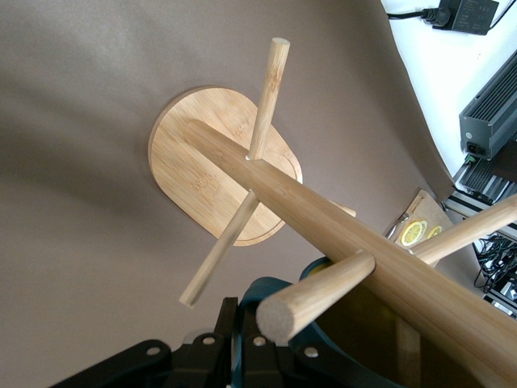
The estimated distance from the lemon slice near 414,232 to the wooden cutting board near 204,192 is 51 cm.
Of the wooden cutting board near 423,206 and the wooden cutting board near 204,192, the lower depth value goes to the wooden cutting board near 204,192.
